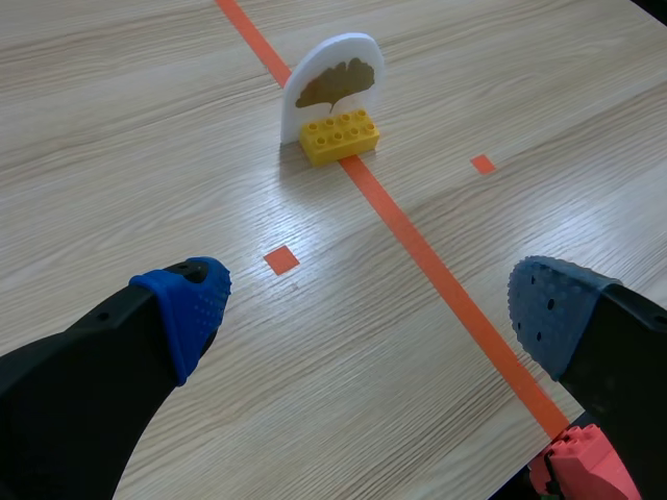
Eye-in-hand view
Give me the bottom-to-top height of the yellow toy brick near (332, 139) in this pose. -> 2.4 centimeters.
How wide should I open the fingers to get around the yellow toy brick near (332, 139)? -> 3.6 centimeters.
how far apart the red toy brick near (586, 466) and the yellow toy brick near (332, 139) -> 29.6 centimeters.
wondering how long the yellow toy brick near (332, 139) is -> 6.8 centimeters.
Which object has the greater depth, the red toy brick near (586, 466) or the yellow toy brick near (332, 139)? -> The yellow toy brick.
